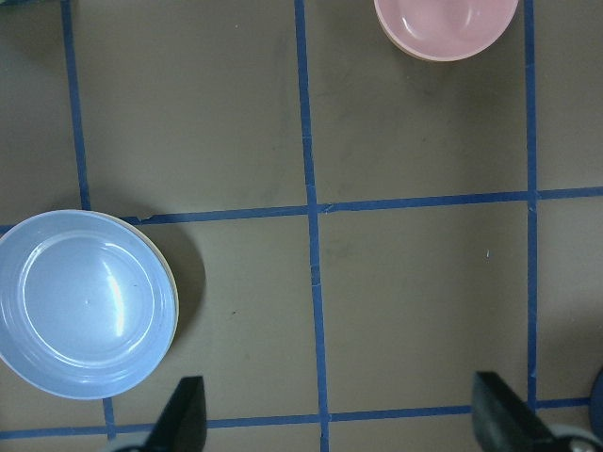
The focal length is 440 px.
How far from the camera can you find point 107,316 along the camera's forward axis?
1.589 feet

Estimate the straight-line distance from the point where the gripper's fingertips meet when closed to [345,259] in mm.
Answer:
325

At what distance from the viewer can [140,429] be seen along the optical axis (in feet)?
1.661

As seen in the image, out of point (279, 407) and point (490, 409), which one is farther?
point (279, 407)

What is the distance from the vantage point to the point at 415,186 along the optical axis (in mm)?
474

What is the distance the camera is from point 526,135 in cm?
46.8

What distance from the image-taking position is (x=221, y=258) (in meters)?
0.485

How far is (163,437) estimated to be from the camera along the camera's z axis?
0.111m

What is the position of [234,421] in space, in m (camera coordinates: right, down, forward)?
(-0.080, 0.225, 0.504)

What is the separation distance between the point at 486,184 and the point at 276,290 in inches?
10.09

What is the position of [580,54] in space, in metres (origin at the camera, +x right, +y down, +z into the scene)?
(0.293, -0.182, 0.461)

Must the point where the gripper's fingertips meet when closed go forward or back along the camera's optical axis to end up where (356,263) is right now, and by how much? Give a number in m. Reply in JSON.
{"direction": "forward", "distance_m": 0.323}

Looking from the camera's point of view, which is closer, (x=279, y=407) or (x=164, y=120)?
(x=164, y=120)

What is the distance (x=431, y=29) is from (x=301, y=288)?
0.307 metres

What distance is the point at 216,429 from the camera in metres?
0.505

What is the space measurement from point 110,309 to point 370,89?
37.0cm

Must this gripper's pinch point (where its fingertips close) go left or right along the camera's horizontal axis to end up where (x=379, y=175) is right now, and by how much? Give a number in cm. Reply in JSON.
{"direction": "right", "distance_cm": 7.0}

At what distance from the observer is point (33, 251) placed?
46.7cm

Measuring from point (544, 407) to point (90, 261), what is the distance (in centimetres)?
53.4

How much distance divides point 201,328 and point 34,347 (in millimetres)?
181

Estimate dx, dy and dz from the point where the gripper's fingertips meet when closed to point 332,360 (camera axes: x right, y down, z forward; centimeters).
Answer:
(2.1, 9.4, 33.5)

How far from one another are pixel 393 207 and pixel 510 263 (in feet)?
0.465

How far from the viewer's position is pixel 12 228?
1.455ft

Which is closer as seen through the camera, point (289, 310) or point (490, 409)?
point (490, 409)

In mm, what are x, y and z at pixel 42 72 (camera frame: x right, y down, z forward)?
(-278, -164, 466)
